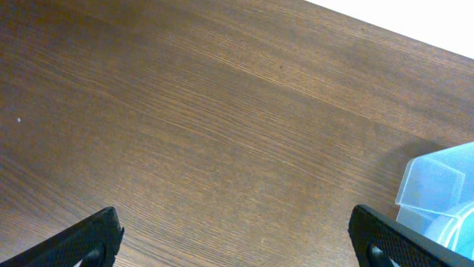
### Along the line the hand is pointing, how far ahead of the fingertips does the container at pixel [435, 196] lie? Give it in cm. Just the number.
16.9

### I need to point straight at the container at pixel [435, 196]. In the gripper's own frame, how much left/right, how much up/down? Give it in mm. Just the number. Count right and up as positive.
(+254, -135)

